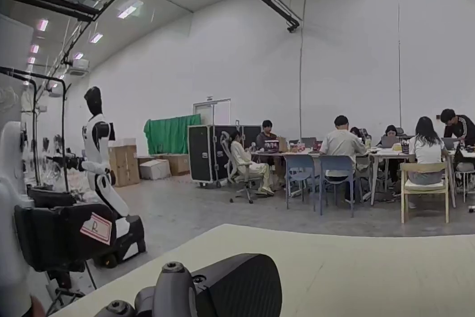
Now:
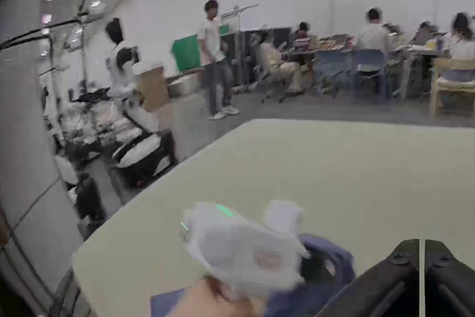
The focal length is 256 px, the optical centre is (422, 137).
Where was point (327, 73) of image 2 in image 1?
[296, 177]
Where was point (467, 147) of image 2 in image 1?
[437, 257]
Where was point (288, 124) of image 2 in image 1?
[258, 234]
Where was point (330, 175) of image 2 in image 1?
[303, 292]
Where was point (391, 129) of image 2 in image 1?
[361, 242]
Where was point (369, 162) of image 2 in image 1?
[340, 278]
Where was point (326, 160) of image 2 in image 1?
[298, 276]
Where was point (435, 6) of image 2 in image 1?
[400, 107]
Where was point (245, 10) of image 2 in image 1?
[218, 103]
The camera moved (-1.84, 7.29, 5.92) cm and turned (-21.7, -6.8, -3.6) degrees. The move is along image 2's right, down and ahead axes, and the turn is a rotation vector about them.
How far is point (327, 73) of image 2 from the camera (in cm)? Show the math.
Match in image 1: (296, 177)
Lens distortion: too large to triangulate
Estimated depth ≈ 336.7 cm
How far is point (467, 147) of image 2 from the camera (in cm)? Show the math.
Match in image 1: (437, 257)
Lens distortion: too large to triangulate
Estimated depth ≈ 115.4 cm
